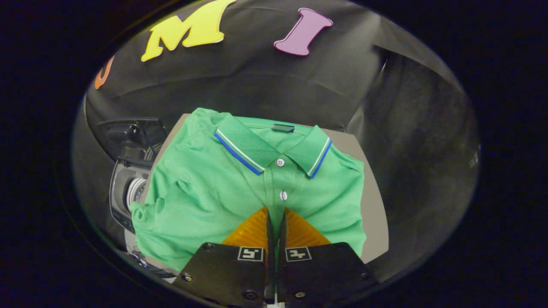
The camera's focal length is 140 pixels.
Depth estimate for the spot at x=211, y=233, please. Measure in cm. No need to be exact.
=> The depth is 10 cm.
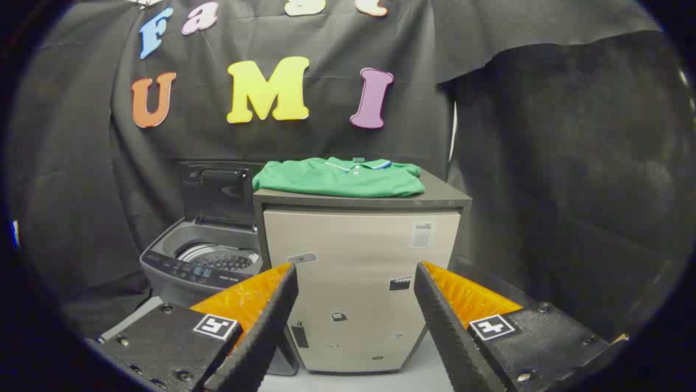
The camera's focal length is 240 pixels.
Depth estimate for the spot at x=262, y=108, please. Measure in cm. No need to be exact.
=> The depth is 91 cm.
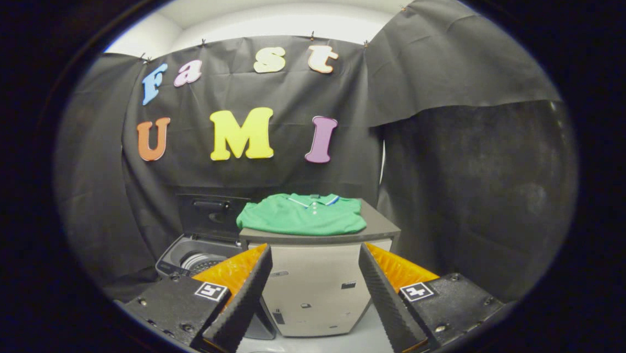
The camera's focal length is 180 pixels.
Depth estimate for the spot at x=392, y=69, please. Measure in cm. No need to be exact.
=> The depth is 62 cm.
